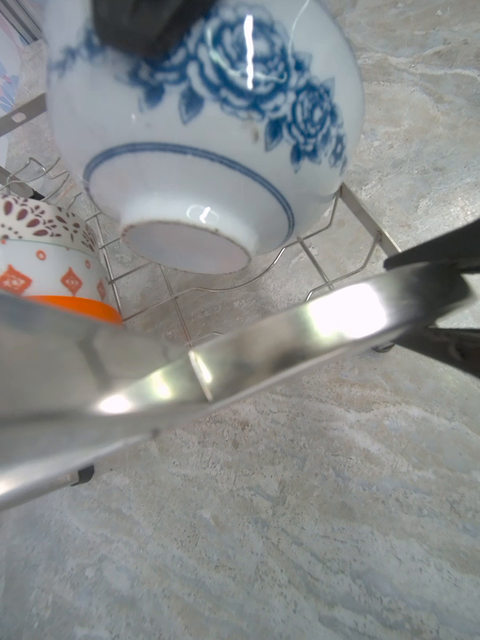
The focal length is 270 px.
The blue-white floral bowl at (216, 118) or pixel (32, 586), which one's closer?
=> The blue-white floral bowl at (216, 118).
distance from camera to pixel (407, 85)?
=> Around 23.5 cm.
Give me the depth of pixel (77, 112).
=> Around 7.5 cm.
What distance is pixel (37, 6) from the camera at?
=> Around 47.9 cm.
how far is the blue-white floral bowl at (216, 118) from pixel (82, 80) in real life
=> Around 3.7 cm.
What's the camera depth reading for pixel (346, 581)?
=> Around 16.0 cm.
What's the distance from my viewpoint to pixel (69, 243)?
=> Around 16.8 cm.
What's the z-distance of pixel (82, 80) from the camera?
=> Around 7.0 cm.
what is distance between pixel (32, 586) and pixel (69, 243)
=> Around 24.0 cm.
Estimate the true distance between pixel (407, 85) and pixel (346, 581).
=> Around 38.6 cm.
